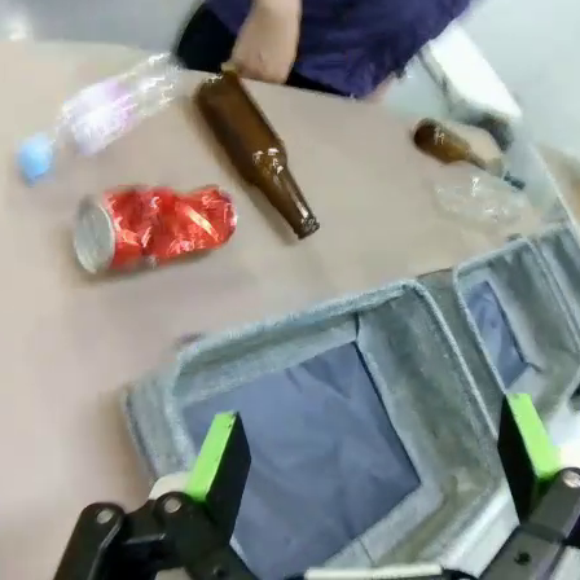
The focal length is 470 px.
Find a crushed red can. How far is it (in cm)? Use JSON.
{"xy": [130, 227], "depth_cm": 30.8}
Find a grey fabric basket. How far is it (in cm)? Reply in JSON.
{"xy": [431, 401], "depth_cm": 44.6}
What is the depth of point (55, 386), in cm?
27.9
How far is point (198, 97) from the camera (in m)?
0.456
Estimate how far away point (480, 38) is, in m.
3.434
